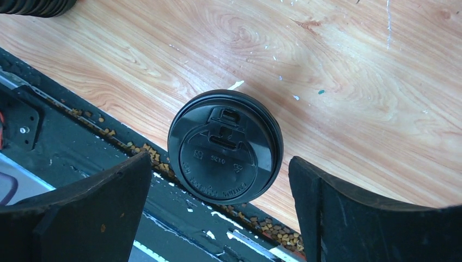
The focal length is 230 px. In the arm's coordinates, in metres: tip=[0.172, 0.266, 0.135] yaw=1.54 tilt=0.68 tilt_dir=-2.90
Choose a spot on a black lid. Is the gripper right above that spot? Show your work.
Black lid: at (226, 147)
Going straight down, the gripper lands at: (225, 150)
Offset right in the picture ≈ 0.001 m
Offset up in the picture ≈ 0.003 m
Picture right, in the arm's axes = (cos(yaw), sin(yaw)) = (cos(1.54), sin(1.54)) = (0.031, 1.000)
Picture up, in the arm's axes = (-sin(yaw), cos(yaw)) = (-1.000, 0.031)
Move = offset right × picture right + offset up × picture up = 0.001 × (0.031, 1.000) + 0.003 × (-1.000, 0.031) = (-0.003, 0.001) m
Goal = tip + move = (0.172, 0.266) + (-0.003, 0.001) = (0.169, 0.267) m
Distance to move = √((-0.003)² + 0.001²) = 0.003 m
Lined up (within 0.02 m)? 0.003 < 0.02, so yes
